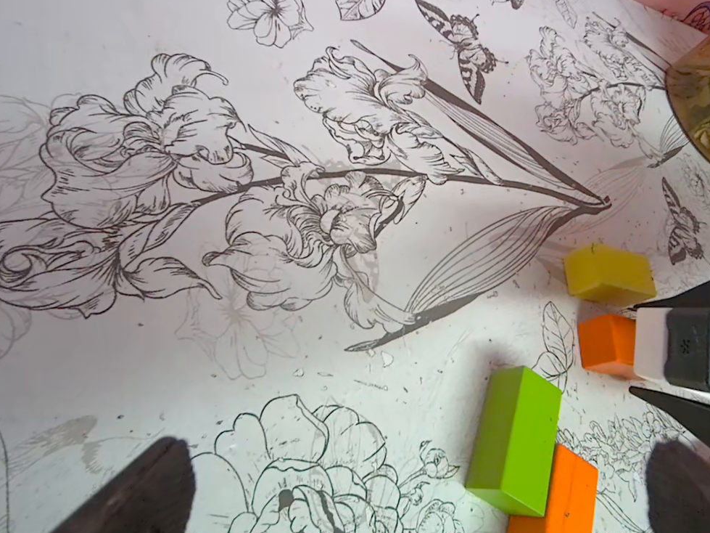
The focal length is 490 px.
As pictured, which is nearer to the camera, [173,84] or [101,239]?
[101,239]

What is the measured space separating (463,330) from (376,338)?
0.058m

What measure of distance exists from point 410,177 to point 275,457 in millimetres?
167

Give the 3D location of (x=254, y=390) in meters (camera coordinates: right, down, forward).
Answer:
(-0.043, 0.050, 0.240)

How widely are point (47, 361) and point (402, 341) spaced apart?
157mm

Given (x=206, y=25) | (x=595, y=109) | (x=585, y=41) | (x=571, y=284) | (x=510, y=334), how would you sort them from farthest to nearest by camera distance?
(x=585, y=41) > (x=595, y=109) > (x=571, y=284) > (x=510, y=334) > (x=206, y=25)

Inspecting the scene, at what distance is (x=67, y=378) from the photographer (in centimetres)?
21.5

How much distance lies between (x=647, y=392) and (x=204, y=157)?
0.957 feet

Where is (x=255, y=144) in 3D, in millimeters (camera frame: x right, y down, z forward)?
(-54, -65, 275)

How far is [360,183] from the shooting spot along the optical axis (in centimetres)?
29.5

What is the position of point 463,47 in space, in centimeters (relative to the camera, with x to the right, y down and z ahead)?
(9.0, -16.9, 37.5)

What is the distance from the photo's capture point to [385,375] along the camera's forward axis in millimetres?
267

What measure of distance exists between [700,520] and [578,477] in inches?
8.07

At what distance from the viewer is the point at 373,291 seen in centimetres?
27.8

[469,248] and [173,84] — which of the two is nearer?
[173,84]

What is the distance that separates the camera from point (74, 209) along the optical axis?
0.232 meters

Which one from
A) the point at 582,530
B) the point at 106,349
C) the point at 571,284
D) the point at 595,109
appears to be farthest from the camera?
the point at 595,109

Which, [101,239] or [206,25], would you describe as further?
[206,25]

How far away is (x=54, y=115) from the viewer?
239 millimetres

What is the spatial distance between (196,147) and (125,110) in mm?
36

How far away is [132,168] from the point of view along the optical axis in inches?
9.69

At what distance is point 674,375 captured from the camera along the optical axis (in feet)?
0.646

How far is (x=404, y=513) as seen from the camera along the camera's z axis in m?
0.251
